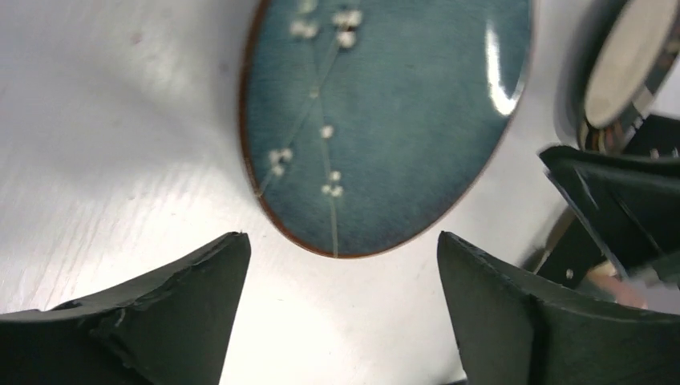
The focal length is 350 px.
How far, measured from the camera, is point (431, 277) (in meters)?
0.376

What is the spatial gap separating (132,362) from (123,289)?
21 millimetres

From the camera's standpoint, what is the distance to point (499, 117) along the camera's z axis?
0.297 m

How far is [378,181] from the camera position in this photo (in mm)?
251

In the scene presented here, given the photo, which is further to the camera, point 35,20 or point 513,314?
point 35,20

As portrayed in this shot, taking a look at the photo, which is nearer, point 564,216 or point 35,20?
point 35,20

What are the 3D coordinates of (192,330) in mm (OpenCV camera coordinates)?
(-38, 39, 93)

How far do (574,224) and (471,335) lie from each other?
481 mm

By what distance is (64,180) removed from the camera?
151mm

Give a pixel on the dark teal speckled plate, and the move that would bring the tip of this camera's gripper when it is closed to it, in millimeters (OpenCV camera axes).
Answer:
[386,120], offset (38, -66, 87)

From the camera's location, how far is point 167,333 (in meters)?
0.080

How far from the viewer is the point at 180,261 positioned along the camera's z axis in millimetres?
102

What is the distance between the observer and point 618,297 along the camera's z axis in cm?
45.2

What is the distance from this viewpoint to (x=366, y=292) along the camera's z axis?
1.031 ft

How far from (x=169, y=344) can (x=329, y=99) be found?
0.158 meters

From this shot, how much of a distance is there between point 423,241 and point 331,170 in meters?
0.159

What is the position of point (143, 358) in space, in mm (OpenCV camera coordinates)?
(-40, 36, 71)

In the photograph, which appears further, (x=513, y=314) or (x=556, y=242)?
(x=556, y=242)

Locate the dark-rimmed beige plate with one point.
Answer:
[626,72]
